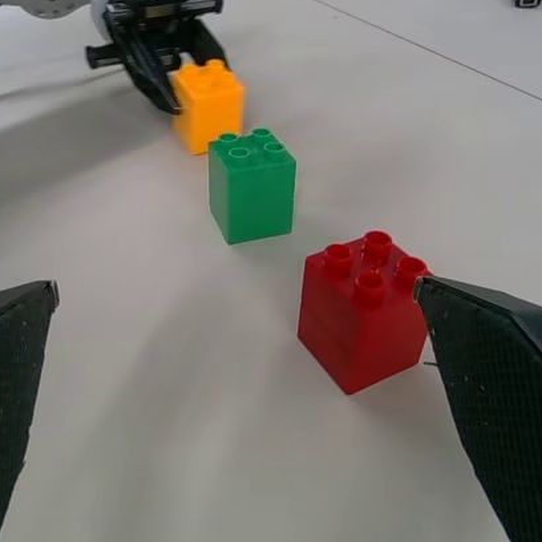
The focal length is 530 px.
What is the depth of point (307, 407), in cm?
17.2
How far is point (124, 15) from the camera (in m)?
0.337
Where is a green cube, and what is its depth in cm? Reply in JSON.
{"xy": [253, 169], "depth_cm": 22.3}
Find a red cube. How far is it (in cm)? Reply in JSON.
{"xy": [361, 323], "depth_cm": 15.5}
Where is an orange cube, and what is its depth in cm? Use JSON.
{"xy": [211, 93], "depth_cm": 29.5}
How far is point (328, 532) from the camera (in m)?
0.140
